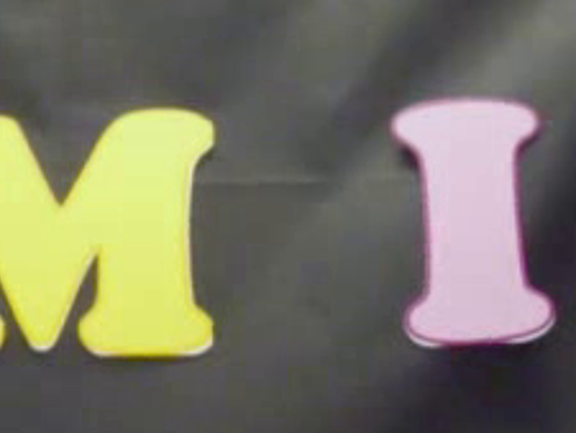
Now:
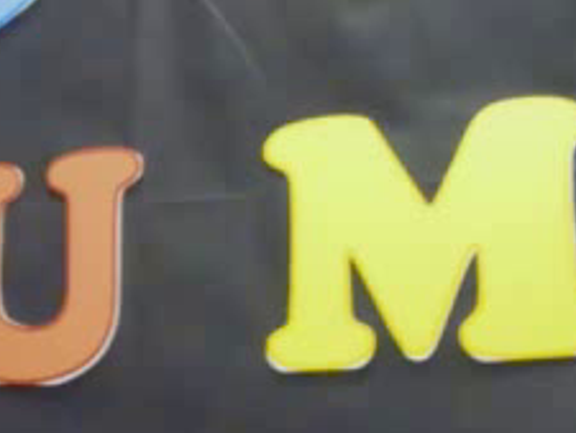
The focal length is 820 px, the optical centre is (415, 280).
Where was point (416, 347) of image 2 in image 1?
[39, 338]
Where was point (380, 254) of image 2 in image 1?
[12, 250]
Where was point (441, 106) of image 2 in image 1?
[81, 112]
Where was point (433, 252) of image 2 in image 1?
[60, 251]
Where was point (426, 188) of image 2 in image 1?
[58, 190]
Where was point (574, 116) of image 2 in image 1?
[200, 131]
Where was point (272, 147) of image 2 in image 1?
out of view
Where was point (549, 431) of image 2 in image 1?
[155, 424]
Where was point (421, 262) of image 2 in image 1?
[48, 259]
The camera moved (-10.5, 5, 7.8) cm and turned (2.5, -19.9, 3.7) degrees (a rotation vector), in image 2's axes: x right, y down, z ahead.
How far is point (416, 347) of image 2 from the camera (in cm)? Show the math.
In image 1: (39, 338)
Lens distortion: too large to triangulate
Depth by eye ~ 81.1 cm
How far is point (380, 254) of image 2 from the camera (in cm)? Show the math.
In image 1: (12, 250)
Lens distortion: too large to triangulate
Depth by eye ~ 82.7 cm
